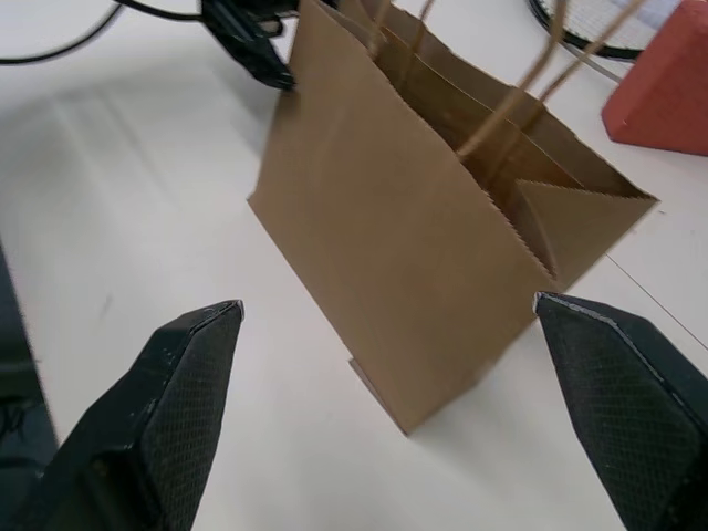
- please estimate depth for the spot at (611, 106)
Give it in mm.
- Somewhere near 460 mm.
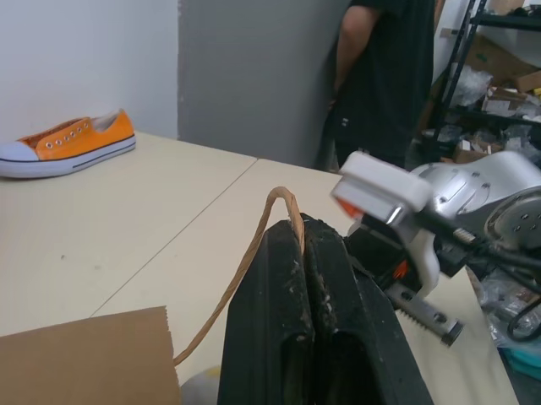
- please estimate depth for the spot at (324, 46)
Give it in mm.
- Somewhere near 938 mm.
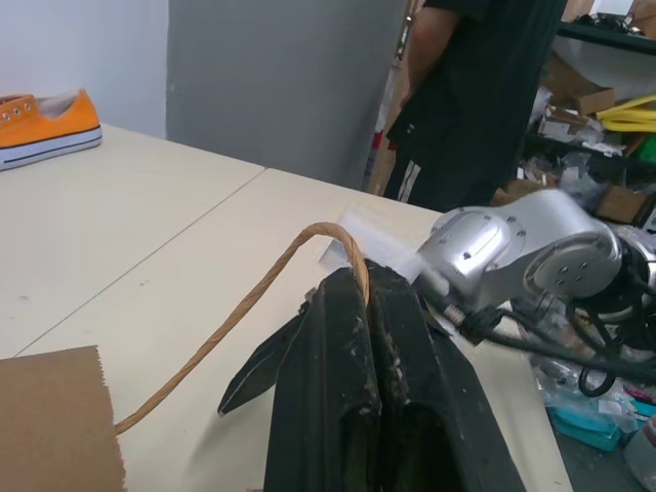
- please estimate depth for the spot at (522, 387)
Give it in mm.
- Somewhere near 344 mm.
